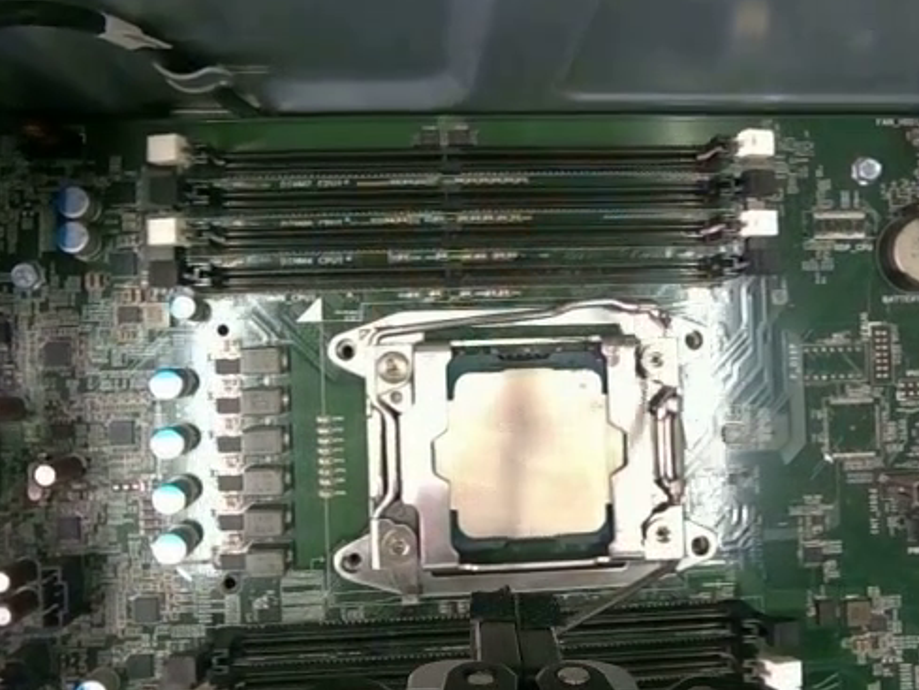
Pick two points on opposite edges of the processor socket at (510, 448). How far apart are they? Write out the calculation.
True size ≈ 8.3 cm
Endpoints: (368, 457), (676, 439)
Size in the image = √((676 - 368)² + (457 - 439)²) = 309 px
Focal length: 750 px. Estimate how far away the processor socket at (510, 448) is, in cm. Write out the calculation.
Distance = focal length × true size / size in the image = 750 × 8.3 / 309 = 20.1 cm
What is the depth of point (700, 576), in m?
0.206
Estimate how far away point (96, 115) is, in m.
0.197
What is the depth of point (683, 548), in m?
0.201
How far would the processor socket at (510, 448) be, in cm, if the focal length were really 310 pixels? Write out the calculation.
Distance = focal length × true size / size in the image = 310 × 8.3 / 309 = 8.3 cm
